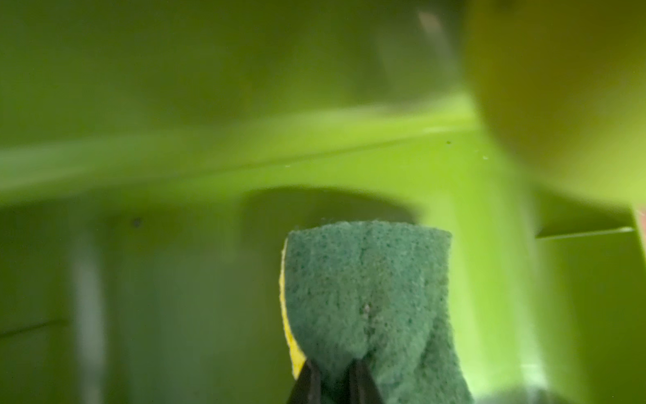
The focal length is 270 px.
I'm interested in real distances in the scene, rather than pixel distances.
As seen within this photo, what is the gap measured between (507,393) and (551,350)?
0.029 meters

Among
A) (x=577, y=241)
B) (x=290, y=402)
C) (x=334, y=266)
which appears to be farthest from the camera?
(x=577, y=241)

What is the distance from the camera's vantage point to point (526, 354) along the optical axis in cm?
13.1

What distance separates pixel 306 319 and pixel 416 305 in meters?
0.040

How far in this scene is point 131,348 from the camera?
105 mm

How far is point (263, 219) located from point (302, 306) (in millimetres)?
45

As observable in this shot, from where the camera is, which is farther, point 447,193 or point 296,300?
point 447,193

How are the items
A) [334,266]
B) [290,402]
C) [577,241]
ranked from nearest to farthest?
[290,402], [334,266], [577,241]

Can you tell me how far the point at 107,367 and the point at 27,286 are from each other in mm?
40

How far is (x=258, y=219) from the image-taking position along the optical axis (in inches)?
4.73

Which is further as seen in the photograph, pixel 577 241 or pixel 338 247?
pixel 577 241

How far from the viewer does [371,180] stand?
13.1cm

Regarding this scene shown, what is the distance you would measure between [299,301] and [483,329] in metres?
0.098

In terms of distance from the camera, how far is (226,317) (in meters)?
0.112

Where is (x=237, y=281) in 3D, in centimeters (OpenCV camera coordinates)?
(-3.5, 3.1, 11.5)

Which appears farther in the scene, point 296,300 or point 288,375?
point 288,375

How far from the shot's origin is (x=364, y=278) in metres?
0.095

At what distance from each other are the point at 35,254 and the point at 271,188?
89 millimetres

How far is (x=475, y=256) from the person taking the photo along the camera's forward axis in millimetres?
135

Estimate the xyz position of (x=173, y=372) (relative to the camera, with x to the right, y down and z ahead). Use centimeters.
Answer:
(-5.7, 6.1, 10.6)

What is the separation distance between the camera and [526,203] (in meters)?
0.136

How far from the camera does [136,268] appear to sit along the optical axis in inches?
4.32

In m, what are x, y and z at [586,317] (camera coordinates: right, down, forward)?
(0.118, 0.048, 0.119)
